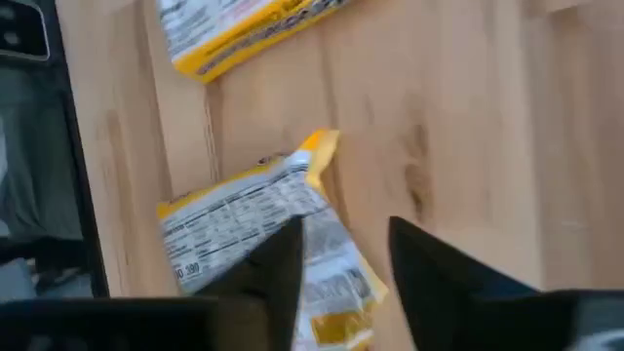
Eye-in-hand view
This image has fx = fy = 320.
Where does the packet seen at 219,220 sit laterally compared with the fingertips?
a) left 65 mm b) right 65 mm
a) left 65 mm
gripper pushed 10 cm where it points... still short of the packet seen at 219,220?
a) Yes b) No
b) No
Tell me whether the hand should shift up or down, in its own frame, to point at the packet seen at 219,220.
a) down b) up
a) down
